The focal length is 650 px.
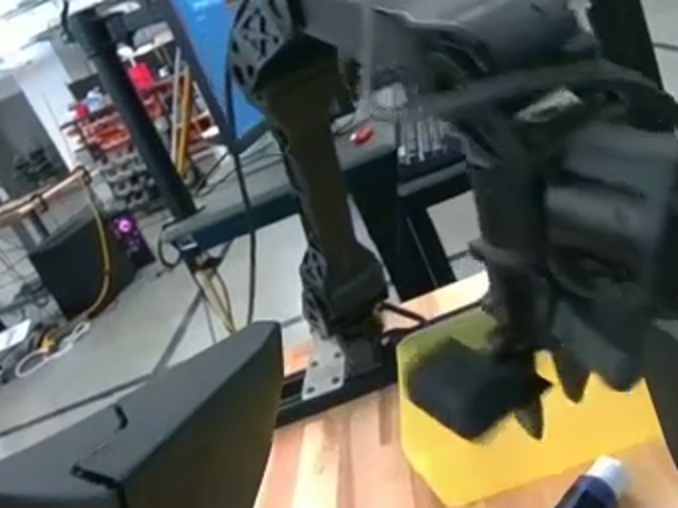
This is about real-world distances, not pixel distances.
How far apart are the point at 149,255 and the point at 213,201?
402.2cm

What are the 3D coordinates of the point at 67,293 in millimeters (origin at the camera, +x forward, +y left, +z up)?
(4523, 1791, -254)

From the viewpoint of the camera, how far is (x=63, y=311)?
4.549 meters

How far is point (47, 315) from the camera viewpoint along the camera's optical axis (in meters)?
4.641

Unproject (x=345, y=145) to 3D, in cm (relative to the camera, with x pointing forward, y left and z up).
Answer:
(122.3, -1.4, 20.6)

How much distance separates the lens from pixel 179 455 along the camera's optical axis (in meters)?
0.072

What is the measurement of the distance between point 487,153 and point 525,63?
0.047 meters

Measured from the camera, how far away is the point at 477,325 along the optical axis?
65.1 cm

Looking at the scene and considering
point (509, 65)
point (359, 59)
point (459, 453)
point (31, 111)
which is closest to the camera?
point (509, 65)

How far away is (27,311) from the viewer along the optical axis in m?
4.775

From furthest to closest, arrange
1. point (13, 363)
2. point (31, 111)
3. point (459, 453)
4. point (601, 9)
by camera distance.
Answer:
point (31, 111)
point (13, 363)
point (601, 9)
point (459, 453)

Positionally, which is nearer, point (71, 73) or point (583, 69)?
point (583, 69)

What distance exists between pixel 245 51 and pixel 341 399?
40.6cm

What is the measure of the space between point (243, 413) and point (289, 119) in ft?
1.503

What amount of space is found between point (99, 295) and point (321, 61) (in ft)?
14.791

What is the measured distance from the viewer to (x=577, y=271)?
1.055ft

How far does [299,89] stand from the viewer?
20.23 inches

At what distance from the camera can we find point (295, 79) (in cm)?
50.5

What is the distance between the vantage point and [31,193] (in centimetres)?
516.1

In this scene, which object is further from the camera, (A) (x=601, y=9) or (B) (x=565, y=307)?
(A) (x=601, y=9)

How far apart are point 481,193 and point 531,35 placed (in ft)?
0.277

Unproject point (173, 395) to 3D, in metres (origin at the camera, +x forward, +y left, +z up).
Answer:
(0.079, 0.019, -0.017)
